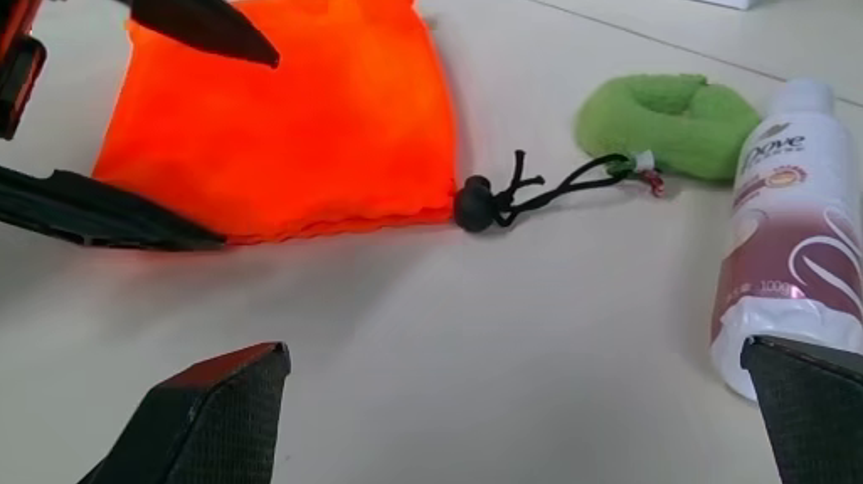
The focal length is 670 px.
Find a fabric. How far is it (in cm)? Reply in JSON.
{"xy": [333, 142], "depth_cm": 26.0}
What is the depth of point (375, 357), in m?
0.198
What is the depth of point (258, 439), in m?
0.086
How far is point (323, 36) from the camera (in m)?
0.308
